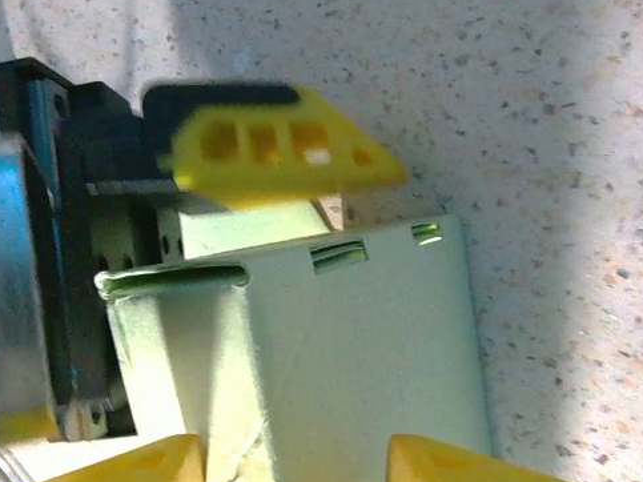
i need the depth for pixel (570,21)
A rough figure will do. The camera is 6 inches from pixel (570,21).
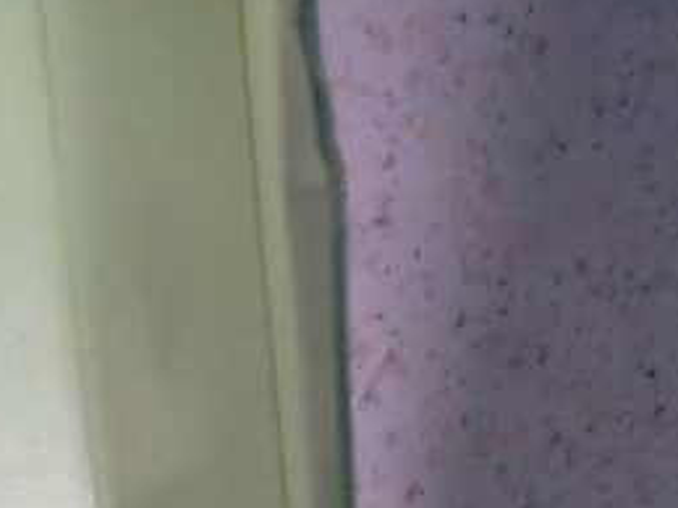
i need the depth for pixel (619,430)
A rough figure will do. The camera is 9 inches from pixel (619,430).
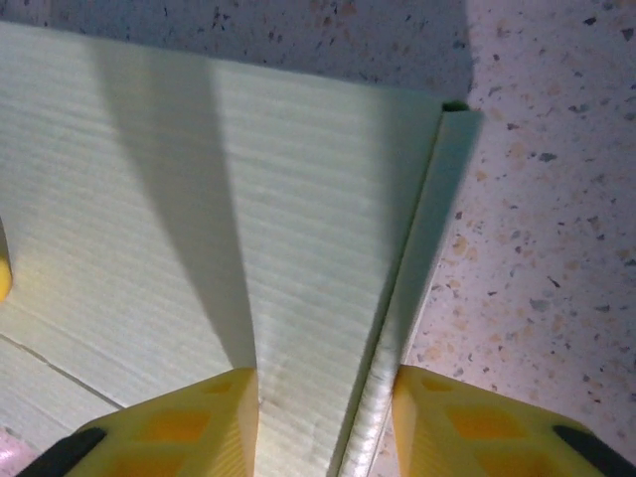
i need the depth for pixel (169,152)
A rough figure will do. The camera is 4 inches from pixel (169,152).
